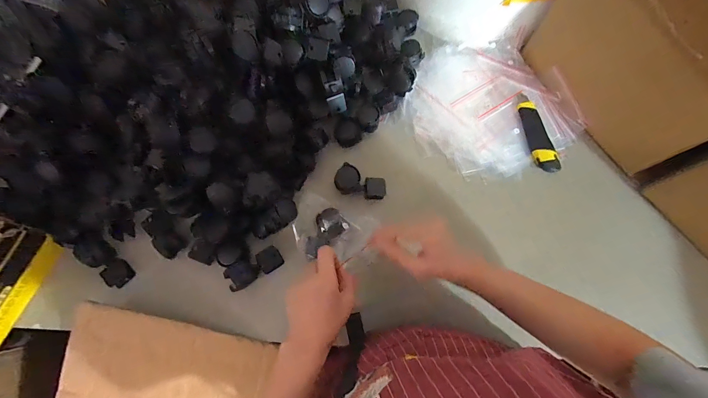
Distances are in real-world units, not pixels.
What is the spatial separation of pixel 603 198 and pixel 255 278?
1.981ft

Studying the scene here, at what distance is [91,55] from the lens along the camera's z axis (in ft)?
1.609

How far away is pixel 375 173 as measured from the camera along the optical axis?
0.565 m

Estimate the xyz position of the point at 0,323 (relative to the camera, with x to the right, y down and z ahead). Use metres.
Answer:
(-0.505, 0.178, 0.450)

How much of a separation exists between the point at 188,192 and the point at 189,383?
0.287 m

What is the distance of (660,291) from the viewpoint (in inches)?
19.88

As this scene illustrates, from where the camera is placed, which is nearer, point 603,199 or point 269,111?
point 269,111

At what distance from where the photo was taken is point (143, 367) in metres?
0.456

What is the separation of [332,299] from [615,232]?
49.6cm

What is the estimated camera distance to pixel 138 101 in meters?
0.451

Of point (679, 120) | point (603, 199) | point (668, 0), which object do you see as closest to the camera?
point (668, 0)

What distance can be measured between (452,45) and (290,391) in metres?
0.660

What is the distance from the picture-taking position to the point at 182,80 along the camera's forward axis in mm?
448

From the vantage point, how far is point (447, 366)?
25.3cm

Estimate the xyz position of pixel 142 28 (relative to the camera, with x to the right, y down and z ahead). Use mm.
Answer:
(-342, -276, 508)

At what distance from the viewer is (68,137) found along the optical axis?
1.623 ft

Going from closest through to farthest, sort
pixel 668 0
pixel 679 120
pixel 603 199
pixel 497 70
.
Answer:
pixel 668 0 → pixel 679 120 → pixel 603 199 → pixel 497 70

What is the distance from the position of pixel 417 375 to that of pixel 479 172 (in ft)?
1.300

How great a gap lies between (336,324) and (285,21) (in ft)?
1.544

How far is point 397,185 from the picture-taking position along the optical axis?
1.839 ft

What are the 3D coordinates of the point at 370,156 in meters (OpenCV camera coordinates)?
(0.031, -0.077, 0.573)

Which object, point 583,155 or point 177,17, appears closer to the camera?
point 177,17

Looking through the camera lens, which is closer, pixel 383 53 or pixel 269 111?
pixel 269 111
